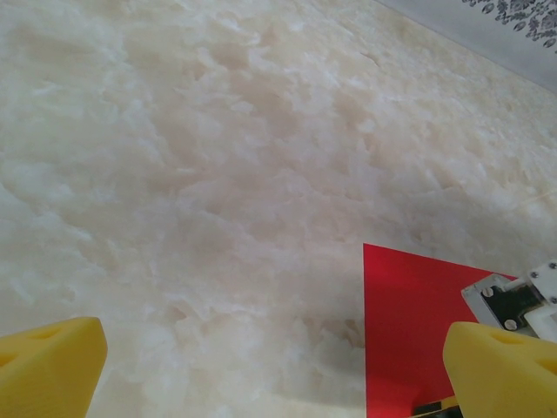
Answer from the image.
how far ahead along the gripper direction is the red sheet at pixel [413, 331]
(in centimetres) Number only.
14.4
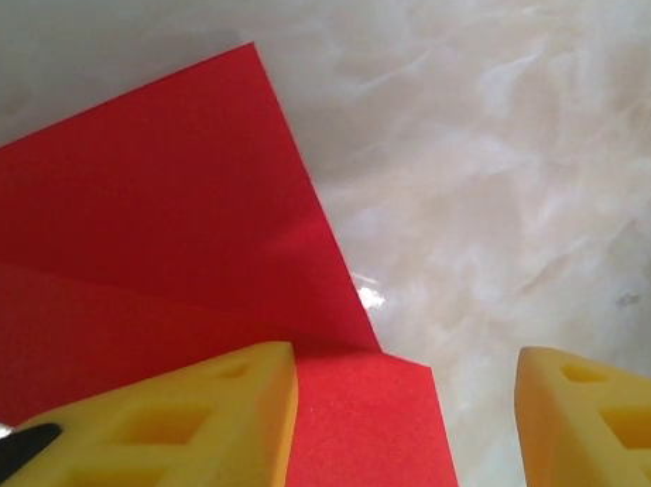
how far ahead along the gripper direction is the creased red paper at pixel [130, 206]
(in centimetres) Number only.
1.6
